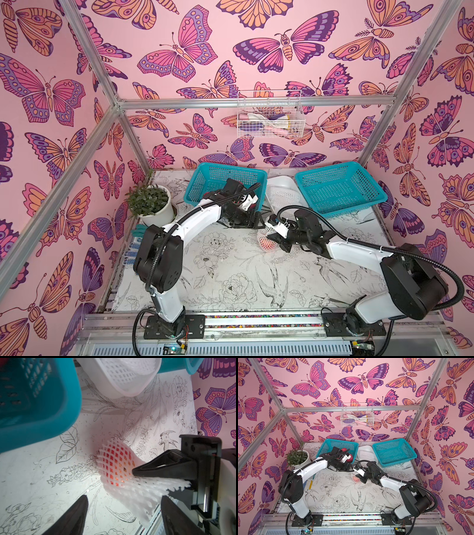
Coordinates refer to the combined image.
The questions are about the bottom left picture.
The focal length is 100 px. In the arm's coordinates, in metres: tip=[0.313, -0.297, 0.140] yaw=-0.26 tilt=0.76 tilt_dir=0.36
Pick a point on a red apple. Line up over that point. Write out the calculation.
Red apple: at (111, 450)
Where the gripper would land: (85, 469)
Error right in the image ≈ 0.030 m
Error up in the image ≈ 0.036 m
Image right, in the arm's axes = (cos(yaw), sin(yaw)) = (cos(-0.26), sin(-0.26)) = (0.966, -0.257)
Image up, in the arm's axes = (-sin(yaw), cos(yaw)) = (0.257, 0.966)
Move = error right · image right + error up · image up = 0.030 · (0.966, -0.257) + 0.036 · (0.257, 0.966) = (0.038, 0.027) m
Goal = tip + move = (0.313, -0.297) + (0.038, 0.027) = (0.351, -0.270) m
Length of the move = √(0.038² + 0.027²) = 0.047 m
Already lined up (within 0.02 m)? 0.047 ≥ 0.02, so no
